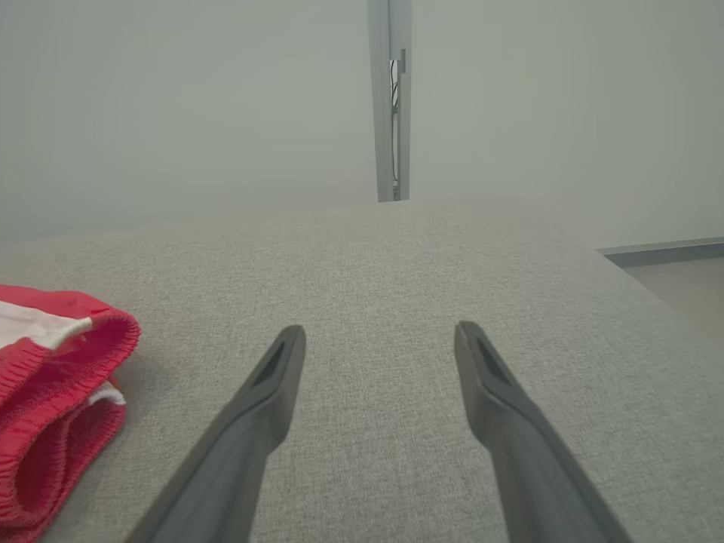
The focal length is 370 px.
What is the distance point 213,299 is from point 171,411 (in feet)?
0.332

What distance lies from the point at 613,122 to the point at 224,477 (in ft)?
2.922

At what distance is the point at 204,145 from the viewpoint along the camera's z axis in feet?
2.207

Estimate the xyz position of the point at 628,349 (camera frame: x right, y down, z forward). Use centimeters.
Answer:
(16.6, 4.8, 22.0)

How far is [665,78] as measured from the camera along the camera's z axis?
2.227ft

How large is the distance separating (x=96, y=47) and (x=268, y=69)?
0.256 meters

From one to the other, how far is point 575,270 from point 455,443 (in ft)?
0.660

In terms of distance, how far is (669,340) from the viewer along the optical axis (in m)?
0.225

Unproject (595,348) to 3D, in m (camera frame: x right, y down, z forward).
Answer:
(0.146, 0.048, 0.223)

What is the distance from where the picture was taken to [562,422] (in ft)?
0.592

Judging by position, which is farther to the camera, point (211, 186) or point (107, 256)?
point (211, 186)

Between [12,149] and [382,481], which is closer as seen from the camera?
[382,481]

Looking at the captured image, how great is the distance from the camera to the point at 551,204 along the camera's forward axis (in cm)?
79.4

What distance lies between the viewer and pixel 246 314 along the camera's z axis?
265 mm

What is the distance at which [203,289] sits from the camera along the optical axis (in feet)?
0.963

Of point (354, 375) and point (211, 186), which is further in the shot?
point (211, 186)

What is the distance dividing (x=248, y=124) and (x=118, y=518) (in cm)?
62.9

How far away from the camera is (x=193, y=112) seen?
2.113 ft

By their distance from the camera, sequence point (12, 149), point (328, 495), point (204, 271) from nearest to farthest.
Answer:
1. point (328, 495)
2. point (204, 271)
3. point (12, 149)

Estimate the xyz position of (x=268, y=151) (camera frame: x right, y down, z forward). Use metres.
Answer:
(-0.168, -0.213, 0.688)

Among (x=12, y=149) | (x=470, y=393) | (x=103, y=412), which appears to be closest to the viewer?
(x=470, y=393)

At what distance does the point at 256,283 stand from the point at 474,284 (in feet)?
0.569

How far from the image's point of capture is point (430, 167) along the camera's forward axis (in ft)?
2.412
